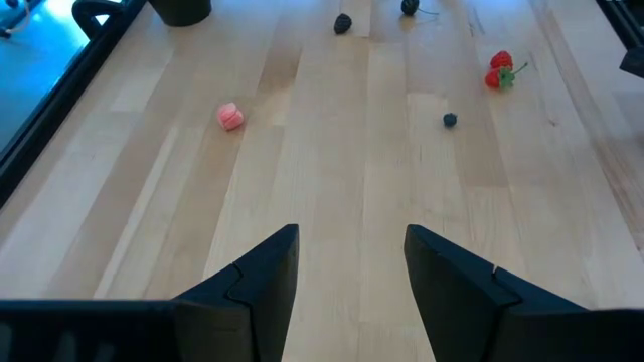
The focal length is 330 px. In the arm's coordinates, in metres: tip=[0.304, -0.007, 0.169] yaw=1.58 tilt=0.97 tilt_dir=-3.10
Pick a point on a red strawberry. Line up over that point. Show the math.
Red strawberry: pixel (501, 59)
Going straight down, the gripper lands at: (351, 340)
Gap right in the picture ≈ 0.196 m
Gap up in the picture ≈ 0.300 m
Picture right, in the arm's axes = (cos(yaw), sin(yaw)) = (cos(1.58), sin(1.58)) = (-0.009, 1.000)
Picture up, in the arm's axes = (-sin(yaw), cos(yaw)) = (-1.000, -0.009)
Move = gap right × picture right + gap up × picture up = 0.196 × (-0.009, 1.000) + 0.300 × (-1.000, -0.009) = (-0.302, 0.193) m
Goal = tip + move = (0.304, -0.007) + (-0.302, 0.193) = (0.002, 0.186) m
Distance to move = √((-0.302)² + 0.193²) = 0.358 m
Lined up before moving (within 0.02 m)? 0.358 ≥ 0.02, so no
